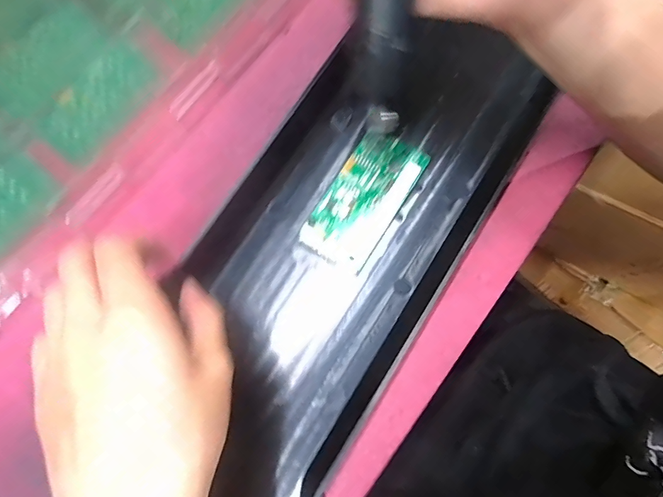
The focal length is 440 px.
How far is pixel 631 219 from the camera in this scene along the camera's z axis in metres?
0.565

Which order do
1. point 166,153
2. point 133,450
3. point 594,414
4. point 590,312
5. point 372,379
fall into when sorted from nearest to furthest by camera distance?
point 133,450
point 372,379
point 166,153
point 594,414
point 590,312

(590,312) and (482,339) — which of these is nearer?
(482,339)

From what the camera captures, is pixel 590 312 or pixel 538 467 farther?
pixel 590 312

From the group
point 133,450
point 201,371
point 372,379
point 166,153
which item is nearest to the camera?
point 133,450

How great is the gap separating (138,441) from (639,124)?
29.7cm

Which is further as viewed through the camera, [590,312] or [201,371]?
[590,312]

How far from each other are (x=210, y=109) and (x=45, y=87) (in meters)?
0.124

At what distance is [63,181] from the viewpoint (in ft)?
1.035

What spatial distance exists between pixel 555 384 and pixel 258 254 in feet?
1.055

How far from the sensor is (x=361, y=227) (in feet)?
0.954

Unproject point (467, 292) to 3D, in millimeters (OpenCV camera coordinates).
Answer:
(91, 30, 286)

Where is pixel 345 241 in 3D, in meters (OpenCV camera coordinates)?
(0.010, -0.005, 0.288)

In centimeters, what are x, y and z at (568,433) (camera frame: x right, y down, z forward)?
(21.8, 17.0, 39.1)

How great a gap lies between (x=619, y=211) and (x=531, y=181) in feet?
1.185

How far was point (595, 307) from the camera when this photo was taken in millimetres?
803

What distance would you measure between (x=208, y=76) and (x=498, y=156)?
216 mm

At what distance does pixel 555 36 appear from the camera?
0.206 m

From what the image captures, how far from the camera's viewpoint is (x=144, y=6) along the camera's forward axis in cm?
34.0

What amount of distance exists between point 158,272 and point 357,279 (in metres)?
0.126

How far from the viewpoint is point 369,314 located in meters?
0.283

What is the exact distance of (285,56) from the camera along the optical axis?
0.331 m

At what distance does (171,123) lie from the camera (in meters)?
0.322
